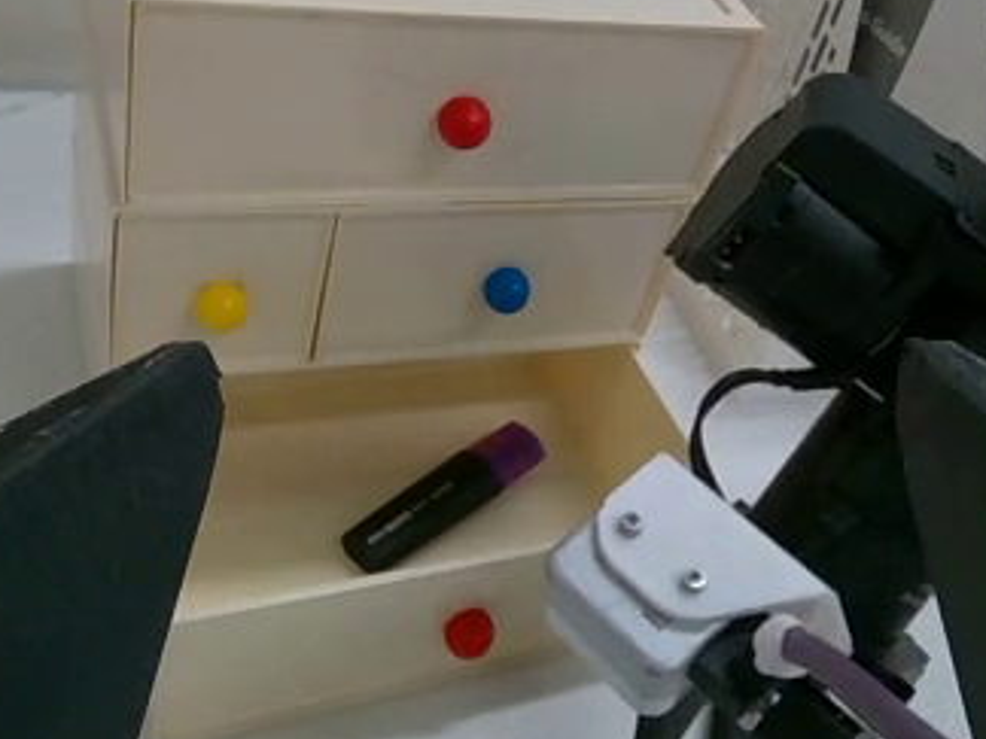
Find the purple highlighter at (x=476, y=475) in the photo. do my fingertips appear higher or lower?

higher

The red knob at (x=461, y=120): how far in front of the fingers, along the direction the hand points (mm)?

209 millimeters

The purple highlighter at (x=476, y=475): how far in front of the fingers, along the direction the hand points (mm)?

169 millimeters

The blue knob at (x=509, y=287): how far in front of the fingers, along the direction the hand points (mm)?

202 millimeters

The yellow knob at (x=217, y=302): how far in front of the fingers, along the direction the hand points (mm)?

168 millimeters

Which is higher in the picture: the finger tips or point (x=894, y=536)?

the finger tips

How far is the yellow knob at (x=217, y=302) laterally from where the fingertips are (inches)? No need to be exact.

5 inches left

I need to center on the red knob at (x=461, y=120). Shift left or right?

left

